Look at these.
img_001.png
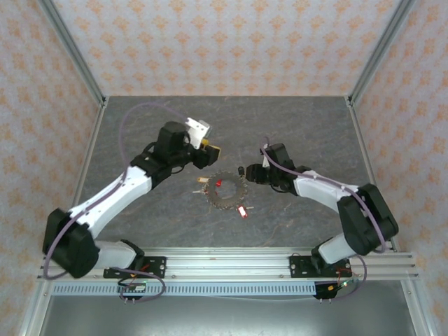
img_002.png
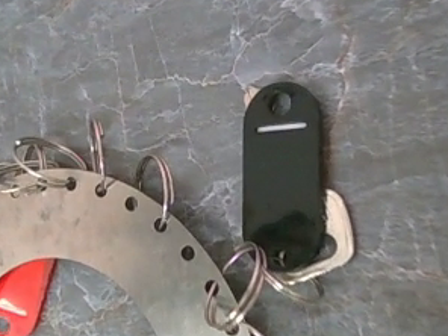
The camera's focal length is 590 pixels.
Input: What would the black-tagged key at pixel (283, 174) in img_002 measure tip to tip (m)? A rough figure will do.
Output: 0.05 meters
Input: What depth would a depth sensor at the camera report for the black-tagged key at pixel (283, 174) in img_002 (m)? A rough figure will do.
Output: 0.15 meters
